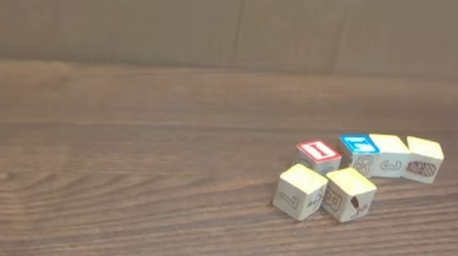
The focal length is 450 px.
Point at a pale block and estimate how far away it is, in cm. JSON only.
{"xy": [351, 190], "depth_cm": 35.4}
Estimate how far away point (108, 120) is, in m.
0.473
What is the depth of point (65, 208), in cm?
35.2
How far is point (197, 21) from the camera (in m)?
0.596
